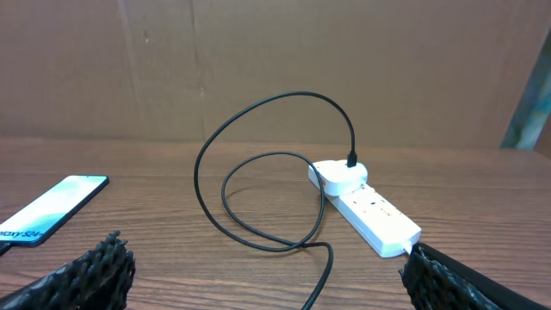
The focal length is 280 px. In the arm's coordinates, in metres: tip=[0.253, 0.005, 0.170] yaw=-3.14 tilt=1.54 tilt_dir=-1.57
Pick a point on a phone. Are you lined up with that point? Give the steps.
Phone: at (33, 224)
Going straight down, the gripper lands: below the image
Offset right in the image ≈ -0.320 m
Offset up in the image ≈ 0.216 m
Image right, in the arm's axes = (cos(yaw), sin(yaw)) = (cos(-3.14), sin(-3.14)) = (-1.000, -0.002)
Image up, in the arm's axes = (-sin(yaw), cos(yaw)) = (0.002, -1.000)
Move = offset right · image right + offset up · image up = -0.320 · (-1.000, -0.002) + 0.216 · (0.002, -1.000) = (0.320, -0.215) m
New position = tip + move = (0.253, 0.005) + (0.320, -0.215) = (0.573, -0.210) m
Distance to move = √(0.320² + (-0.215)²) = 0.386 m
Lined up (within 0.02 m)? 0.386 ≥ 0.02, so no
